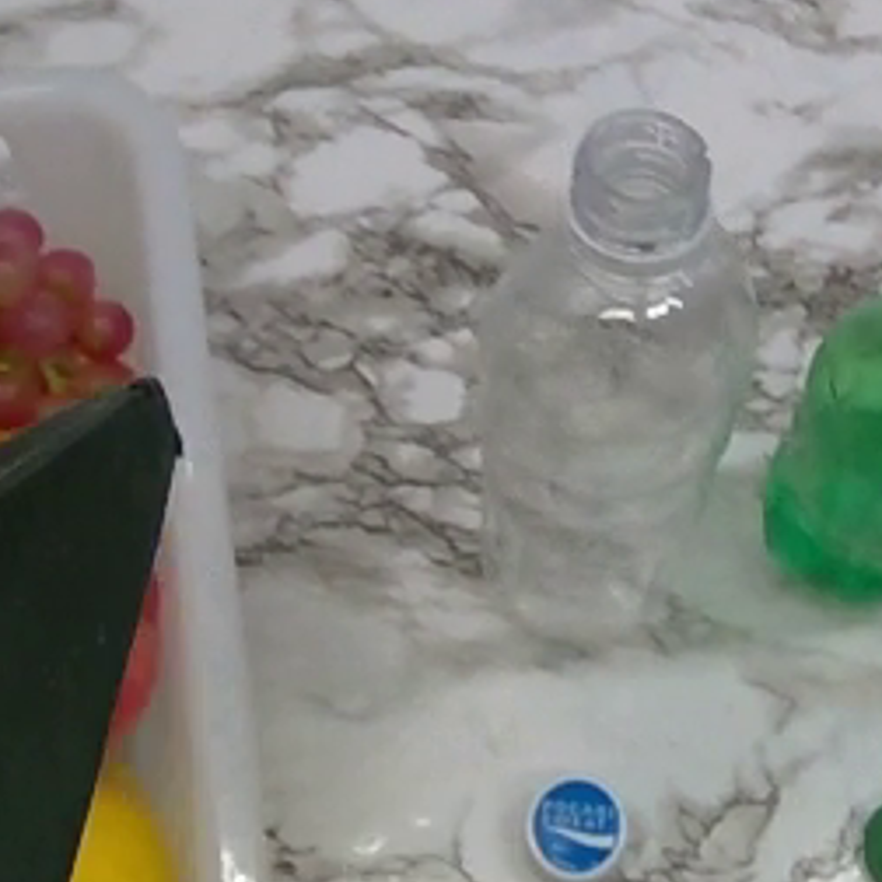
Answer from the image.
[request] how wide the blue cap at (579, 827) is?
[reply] The real width of the blue cap at (579, 827) is roughly 2.7 centimetres.
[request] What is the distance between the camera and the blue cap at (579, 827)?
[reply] From where the picture was taken, the blue cap at (579, 827) is about 38.2 centimetres away.
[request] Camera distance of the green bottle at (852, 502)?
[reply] The camera is separated from the green bottle at (852, 502) by 37.3 centimetres.
